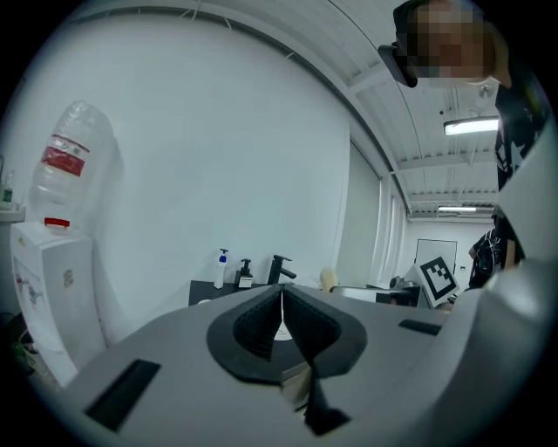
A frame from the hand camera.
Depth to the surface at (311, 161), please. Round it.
Estimated at 89 cm.
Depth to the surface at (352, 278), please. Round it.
Estimated at 161 cm.
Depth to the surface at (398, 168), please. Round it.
Estimated at 192 cm.
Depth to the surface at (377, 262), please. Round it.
Estimated at 198 cm.
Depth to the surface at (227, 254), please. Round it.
Estimated at 60 cm.
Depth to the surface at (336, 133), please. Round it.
Estimated at 109 cm.
